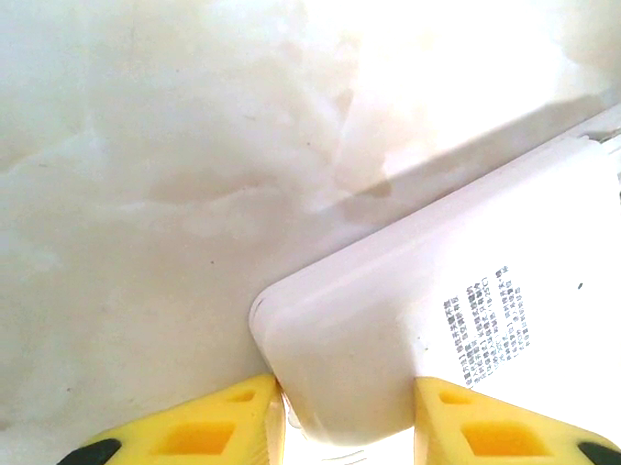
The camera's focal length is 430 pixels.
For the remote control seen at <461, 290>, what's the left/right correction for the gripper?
Right by 0.9 inches.

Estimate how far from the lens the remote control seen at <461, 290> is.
Approx. 3.6 inches.

